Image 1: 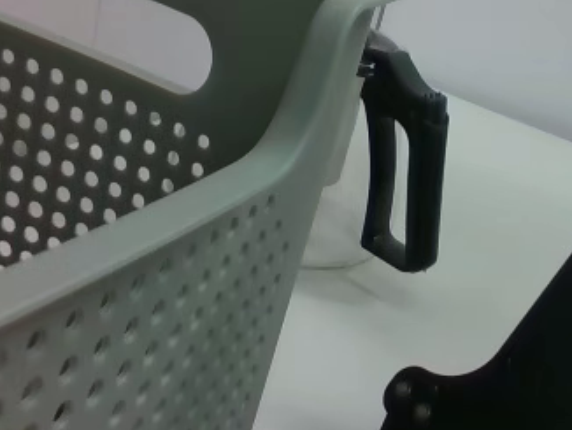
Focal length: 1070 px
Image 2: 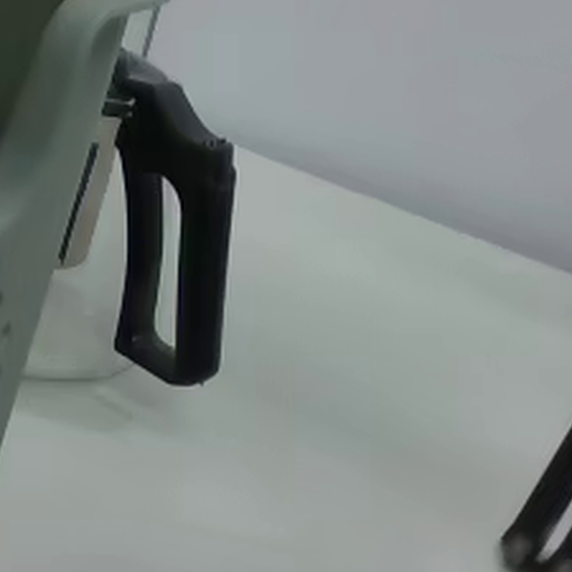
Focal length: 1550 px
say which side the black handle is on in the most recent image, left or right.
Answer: left
